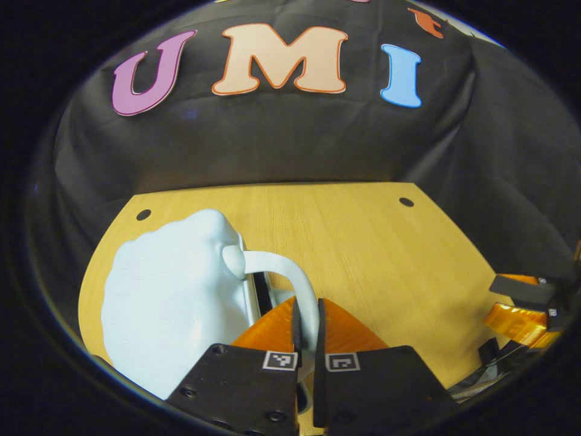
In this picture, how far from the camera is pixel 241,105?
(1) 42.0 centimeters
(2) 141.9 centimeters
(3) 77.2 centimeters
1
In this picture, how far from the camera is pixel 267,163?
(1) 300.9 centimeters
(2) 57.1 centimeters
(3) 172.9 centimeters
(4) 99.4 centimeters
2
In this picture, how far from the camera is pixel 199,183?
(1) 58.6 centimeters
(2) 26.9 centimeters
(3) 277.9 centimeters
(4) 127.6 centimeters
1
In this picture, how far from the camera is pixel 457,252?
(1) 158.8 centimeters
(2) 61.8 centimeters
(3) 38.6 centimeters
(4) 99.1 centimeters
3
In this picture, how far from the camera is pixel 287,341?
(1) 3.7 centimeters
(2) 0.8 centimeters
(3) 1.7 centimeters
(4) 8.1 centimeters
4
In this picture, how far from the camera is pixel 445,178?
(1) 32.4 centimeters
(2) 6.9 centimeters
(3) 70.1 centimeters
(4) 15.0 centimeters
3
